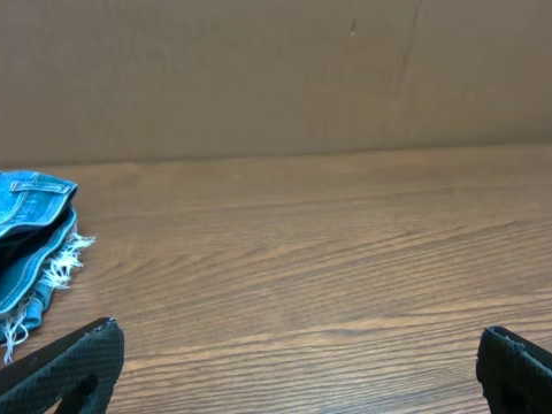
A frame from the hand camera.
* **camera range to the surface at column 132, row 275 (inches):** 14.6
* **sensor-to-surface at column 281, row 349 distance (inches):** 11.6
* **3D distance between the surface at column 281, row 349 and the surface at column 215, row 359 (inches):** 2.0
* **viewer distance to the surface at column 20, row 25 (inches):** 18.7
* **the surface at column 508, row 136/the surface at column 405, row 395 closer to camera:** surface at column 405, row 395
